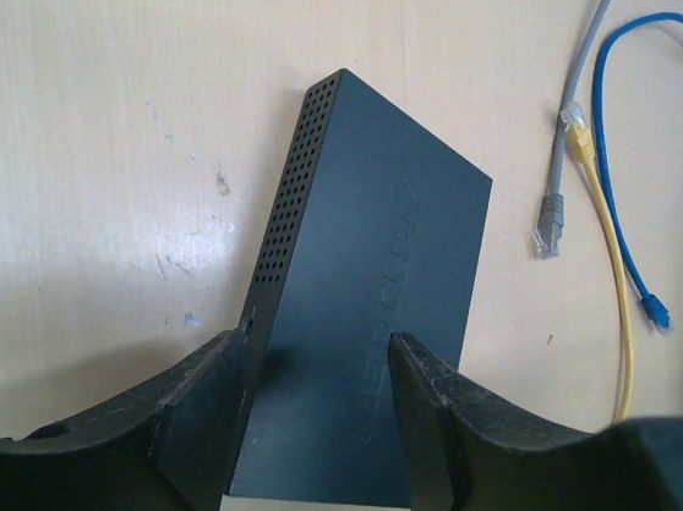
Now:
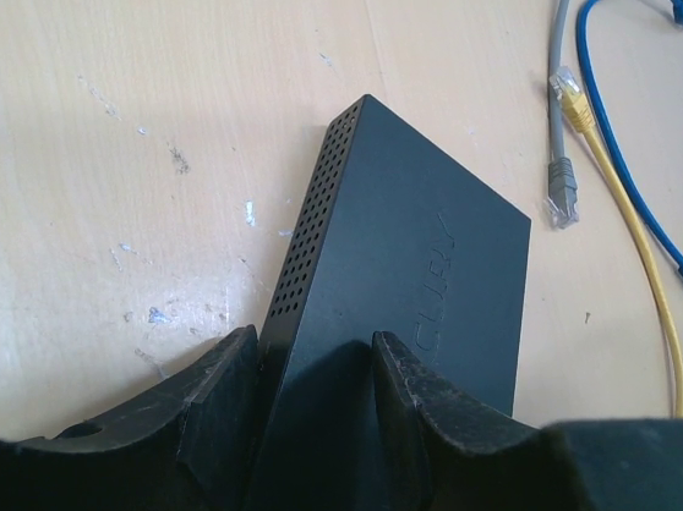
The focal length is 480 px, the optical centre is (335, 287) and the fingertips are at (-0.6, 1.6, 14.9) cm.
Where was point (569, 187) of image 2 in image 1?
[556, 223]
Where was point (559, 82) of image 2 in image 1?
[569, 117]
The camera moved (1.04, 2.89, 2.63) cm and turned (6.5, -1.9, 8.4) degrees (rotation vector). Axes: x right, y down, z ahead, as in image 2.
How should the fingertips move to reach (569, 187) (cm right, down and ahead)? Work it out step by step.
In image 1: (556, 223)
Lens distortion: small
Without the rotation = (556, 223) rotated by (-6.5, 1.9, -8.4) degrees = (565, 244)
Parallax in y = 244 - 187 = 57 px
Pixels from centre = 244 - 287 = -43 px
Depth = (focal length × move down - pixels from centre × move ahead) / parallax = (480 × 2.89 - (-43) × 2.63) / 57 = (1387.2 - (-113.09)) / 57 = 1500.29 / 57 = 26.3 cm
Right of the camera = (x - centre x) × depth / focal length = (569 - 335) × 26.3 / 480 = 12.8 cm
Down from the camera = (y - centre y) × depth / focal length = (187 - 287) × 26.3 / 480 = -5.5 cm
From the fingertips = (right, down, depth) - fingertips = (12.8, -5.5, 26.3) - (-0.6, 1.6, 14.9) = (13.4, -7.1, 11.4) cm
If I closed now, would that point be between the fingertips? no
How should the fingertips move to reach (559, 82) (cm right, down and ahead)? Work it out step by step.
In image 1: (569, 117)
Lens distortion: small
Without the rotation = (569, 117) rotated by (-6.5, 1.9, -8.4) degrees = (557, 142)
Parallax in y = 142 - 82 = 60 px
Pixels from centre = 142 - 287 = -145 px
Depth = (focal length × move down - pixels from centre × move ahead) / parallax = (480 × 2.89 - (-145) × 2.63) / 60 = (1387.2 - (-381.35)) / 60 = 1768.55 / 60 = 29.5 cm
Right of the camera ≈ 14.0 cm
Down from the camera ≈ -12.8 cm
From the fingertips = (right, down, depth) - fingertips = (14.0, -12.8, 29.5) - (-0.6, 1.6, 14.9) = (14.6, -14.4, 14.6) cm
If I closed now, would that point be between the fingertips? no
